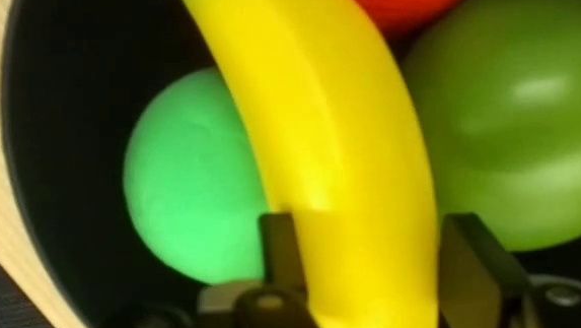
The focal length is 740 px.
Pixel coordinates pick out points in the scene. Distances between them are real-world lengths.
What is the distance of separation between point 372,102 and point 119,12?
8.8 centimetres

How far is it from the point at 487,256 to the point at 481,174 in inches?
2.24

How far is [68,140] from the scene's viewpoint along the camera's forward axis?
208 mm

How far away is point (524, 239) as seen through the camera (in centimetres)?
20.6

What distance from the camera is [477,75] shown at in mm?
198

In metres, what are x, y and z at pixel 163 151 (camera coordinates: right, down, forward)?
(-0.033, -0.003, 0.194)

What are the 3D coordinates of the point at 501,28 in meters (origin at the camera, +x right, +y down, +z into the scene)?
(0.054, -0.034, 0.199)

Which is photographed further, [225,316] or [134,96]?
[134,96]

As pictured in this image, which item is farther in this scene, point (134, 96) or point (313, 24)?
point (134, 96)

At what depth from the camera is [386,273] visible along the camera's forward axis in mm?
160

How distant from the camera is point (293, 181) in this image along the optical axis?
162 mm

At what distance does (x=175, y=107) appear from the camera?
196mm

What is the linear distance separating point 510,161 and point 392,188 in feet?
0.16

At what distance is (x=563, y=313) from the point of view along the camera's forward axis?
0.391 ft

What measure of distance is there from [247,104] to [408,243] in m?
0.05

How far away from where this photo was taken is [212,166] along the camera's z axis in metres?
0.19

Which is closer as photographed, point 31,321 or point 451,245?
point 451,245

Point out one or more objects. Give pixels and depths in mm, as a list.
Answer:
- light green ball [192,177]: 190 mm
- yellow banana [322,102]: 160 mm
